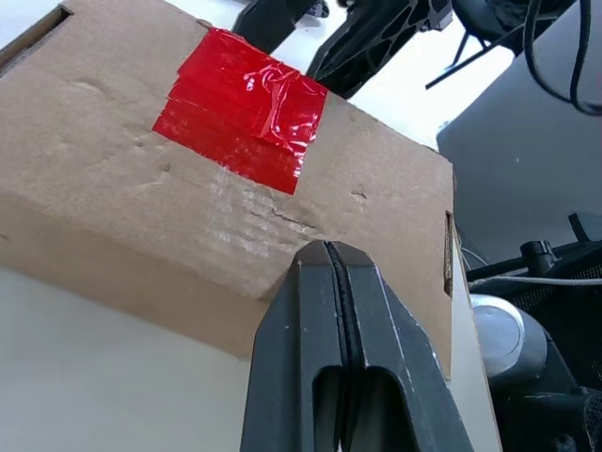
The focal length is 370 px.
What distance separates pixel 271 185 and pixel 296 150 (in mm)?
18

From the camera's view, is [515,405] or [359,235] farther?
[515,405]

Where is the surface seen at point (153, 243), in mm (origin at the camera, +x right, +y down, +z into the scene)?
(-36, 4, 91)

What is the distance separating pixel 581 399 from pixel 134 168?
1.151ft

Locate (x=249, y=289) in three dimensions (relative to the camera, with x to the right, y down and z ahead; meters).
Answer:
(-0.013, 0.016, 0.096)

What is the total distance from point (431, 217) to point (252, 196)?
66 mm

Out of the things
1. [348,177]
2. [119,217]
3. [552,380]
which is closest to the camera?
[119,217]

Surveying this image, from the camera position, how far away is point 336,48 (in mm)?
147

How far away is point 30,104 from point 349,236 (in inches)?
3.74

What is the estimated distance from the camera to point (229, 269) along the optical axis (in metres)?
0.096

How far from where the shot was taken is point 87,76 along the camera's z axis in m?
0.106

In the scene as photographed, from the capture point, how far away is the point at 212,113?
0.117 metres

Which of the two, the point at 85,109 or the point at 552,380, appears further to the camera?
the point at 552,380

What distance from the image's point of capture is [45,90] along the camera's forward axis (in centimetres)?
9.9

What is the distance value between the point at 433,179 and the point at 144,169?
10.3 centimetres

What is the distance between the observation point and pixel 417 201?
0.134 metres

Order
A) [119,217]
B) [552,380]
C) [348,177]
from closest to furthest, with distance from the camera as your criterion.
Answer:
[119,217] → [348,177] → [552,380]

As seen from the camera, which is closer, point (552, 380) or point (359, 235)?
point (359, 235)

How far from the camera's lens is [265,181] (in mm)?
112

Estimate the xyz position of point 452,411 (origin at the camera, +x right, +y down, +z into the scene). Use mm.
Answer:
(25, 31, 61)

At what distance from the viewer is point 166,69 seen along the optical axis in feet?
0.387

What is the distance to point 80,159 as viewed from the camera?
9.3cm

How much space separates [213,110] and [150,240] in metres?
0.049
